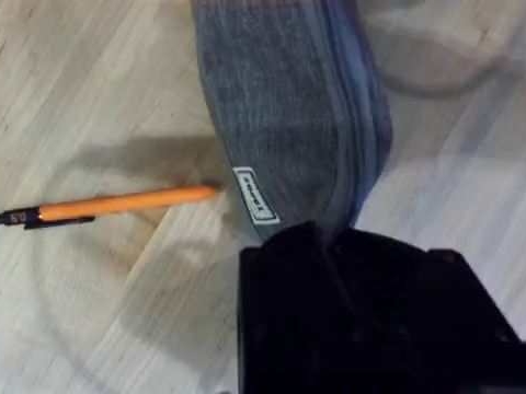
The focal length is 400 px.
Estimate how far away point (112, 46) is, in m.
0.262
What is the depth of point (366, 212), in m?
0.275
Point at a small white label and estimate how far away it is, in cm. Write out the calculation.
Position in the image: (262, 213)
Endpoints: (237, 168), (268, 224)
Apparent span = √((268 - 237)² + (224 - 168)²) = 64 px
Physical span ≈ 3.8 cm
Depth = focal length × physical span / apparent span = 400 × 3.8 / 64 = 23.8 cm
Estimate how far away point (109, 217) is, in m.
0.264
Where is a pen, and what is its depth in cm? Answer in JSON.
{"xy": [75, 212], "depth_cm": 25.5}
